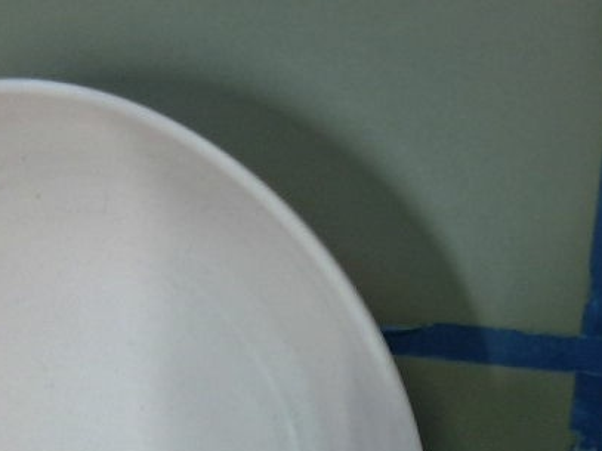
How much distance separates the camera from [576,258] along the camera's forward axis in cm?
16.0

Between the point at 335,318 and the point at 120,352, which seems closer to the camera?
the point at 335,318

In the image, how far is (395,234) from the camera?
0.561 feet

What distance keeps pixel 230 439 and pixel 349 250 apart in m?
0.060

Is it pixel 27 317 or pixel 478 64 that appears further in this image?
pixel 27 317

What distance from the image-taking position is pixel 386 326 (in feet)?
0.572

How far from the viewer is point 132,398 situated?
187 mm

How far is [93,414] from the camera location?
0.191 m

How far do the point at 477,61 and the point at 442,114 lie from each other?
14 mm

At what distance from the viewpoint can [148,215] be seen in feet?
0.565

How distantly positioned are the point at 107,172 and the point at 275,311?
5.2 cm

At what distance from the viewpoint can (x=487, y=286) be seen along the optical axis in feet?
0.545

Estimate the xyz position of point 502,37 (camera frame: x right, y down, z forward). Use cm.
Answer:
(4.7, -4.4, 15.9)

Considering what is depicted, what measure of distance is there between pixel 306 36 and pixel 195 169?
0.043 meters

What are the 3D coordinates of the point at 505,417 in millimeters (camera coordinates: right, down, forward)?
(52, 49, 168)

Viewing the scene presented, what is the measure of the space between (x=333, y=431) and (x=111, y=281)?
2.70 inches

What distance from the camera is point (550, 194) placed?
16.0 centimetres

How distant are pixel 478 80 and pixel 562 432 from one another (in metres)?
0.090

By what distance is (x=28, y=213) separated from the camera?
18.3 cm

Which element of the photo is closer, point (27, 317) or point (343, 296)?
point (343, 296)

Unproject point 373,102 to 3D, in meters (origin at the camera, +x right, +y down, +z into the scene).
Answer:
(0.018, -0.030, 0.169)
